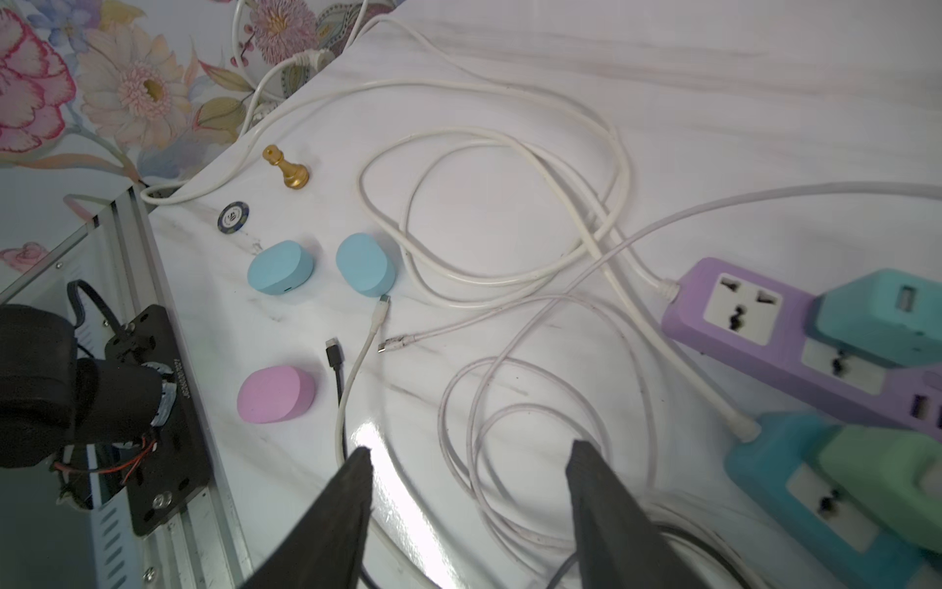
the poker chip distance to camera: 0.386 metres
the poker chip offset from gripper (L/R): 0.269 metres to the left
